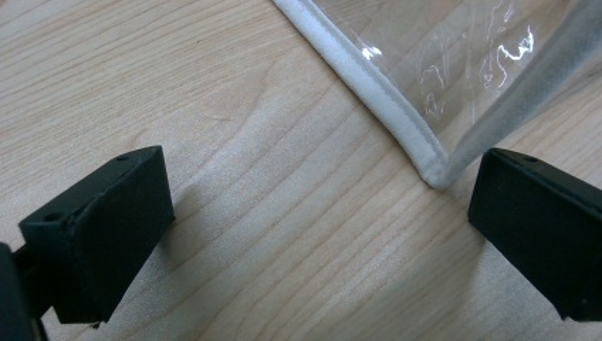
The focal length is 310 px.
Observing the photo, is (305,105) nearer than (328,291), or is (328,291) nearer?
(328,291)

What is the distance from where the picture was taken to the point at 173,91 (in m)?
0.111

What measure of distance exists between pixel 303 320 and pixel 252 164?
49 millimetres

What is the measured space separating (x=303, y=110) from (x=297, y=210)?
0.119 feet

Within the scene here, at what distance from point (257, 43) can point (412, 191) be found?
79 mm

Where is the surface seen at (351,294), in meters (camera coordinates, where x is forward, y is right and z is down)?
(0.087, 0.015, 0.035)

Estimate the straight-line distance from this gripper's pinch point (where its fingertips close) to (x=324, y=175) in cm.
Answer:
1.4

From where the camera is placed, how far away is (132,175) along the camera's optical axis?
6.9 centimetres

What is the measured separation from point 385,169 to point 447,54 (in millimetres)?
55

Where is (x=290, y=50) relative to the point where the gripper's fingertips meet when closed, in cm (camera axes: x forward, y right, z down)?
(0.6, -1.4, -5.3)

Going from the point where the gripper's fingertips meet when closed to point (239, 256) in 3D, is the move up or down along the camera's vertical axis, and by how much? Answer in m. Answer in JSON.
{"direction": "down", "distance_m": 0.019}

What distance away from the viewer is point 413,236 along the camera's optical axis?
0.093 metres

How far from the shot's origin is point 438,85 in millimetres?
111

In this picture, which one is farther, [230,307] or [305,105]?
[305,105]

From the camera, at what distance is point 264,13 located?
12.5cm

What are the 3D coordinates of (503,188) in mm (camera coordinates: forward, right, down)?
(74, 49, 4)

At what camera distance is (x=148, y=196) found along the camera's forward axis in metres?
0.074

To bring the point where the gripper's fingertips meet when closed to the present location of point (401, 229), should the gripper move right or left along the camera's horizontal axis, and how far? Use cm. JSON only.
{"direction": "right", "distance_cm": 2.0}

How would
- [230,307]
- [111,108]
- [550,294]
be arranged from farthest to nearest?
1. [111,108]
2. [230,307]
3. [550,294]

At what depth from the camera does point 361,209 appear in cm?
9.6

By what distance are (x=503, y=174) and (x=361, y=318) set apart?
0.053 meters

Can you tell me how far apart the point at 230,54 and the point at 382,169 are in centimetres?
7.1

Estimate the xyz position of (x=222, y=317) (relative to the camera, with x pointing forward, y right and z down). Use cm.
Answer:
(8.4, -2.1, 4.1)

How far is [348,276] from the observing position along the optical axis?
0.089 m

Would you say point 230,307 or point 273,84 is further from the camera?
point 273,84

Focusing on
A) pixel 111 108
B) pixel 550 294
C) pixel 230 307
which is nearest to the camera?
pixel 550 294

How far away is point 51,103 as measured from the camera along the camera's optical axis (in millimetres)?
107
